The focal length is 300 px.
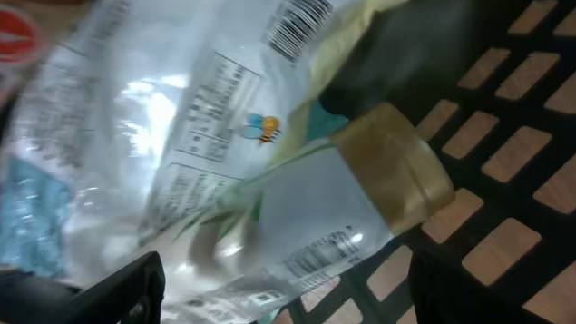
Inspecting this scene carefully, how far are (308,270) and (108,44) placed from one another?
0.108m

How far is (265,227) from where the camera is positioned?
0.370 ft

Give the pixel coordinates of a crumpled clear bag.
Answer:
(224,134)

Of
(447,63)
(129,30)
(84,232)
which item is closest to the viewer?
(129,30)

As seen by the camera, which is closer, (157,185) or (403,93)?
(157,185)

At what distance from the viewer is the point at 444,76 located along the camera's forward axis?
168mm

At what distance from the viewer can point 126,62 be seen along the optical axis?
10.5 cm

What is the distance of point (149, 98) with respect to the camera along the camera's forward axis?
11.1 centimetres

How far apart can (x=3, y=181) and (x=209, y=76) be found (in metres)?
0.091

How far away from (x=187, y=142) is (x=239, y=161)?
2.4cm

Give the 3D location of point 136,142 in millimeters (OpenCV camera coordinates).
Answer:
(-60, -8, 116)

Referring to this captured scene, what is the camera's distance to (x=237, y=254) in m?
0.114

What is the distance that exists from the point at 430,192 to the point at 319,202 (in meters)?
0.039

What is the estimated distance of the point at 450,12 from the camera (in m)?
0.163

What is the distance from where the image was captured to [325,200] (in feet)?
0.359

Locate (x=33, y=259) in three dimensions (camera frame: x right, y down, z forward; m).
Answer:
(-0.115, 0.044, 0.131)

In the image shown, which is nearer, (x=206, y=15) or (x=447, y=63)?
(x=206, y=15)

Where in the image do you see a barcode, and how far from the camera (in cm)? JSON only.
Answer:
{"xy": [301, 20], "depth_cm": 12.3}

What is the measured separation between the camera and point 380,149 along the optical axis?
0.108 metres
